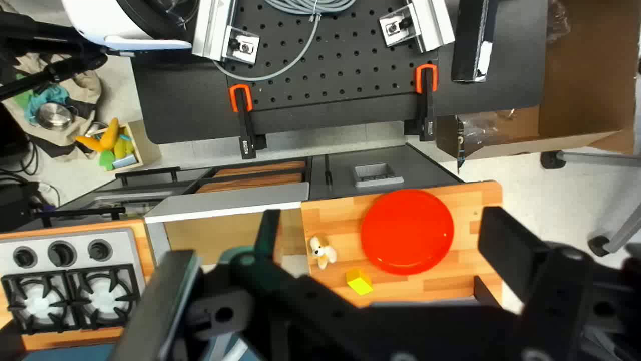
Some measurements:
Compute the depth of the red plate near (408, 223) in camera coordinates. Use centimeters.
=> 71.5 cm.
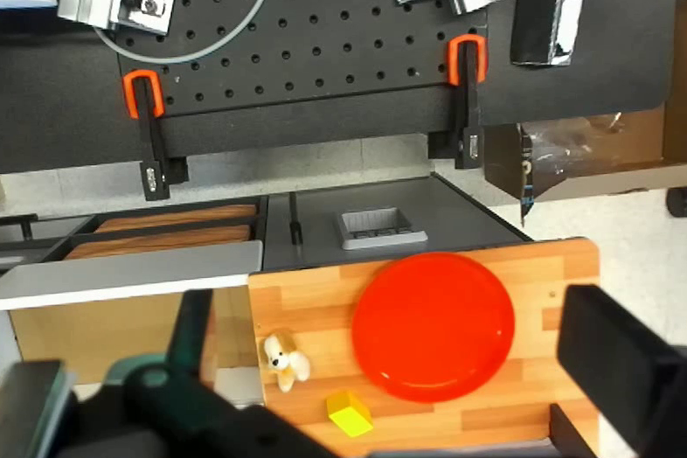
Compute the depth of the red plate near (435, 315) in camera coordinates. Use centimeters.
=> 71.6 cm.
